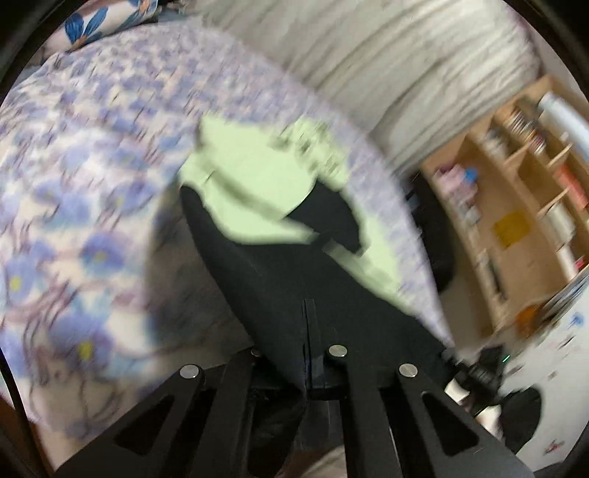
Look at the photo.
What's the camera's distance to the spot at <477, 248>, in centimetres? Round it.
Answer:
It's 99 centimetres away.
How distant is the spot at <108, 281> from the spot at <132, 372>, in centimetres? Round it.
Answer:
About 8 centimetres apart.
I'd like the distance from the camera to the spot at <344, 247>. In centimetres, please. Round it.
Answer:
47 centimetres.
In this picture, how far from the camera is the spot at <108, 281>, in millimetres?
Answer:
154 millimetres.
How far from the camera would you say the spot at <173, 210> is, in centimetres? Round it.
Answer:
Approximately 25 centimetres.
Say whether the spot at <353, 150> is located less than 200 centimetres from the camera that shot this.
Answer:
Yep.
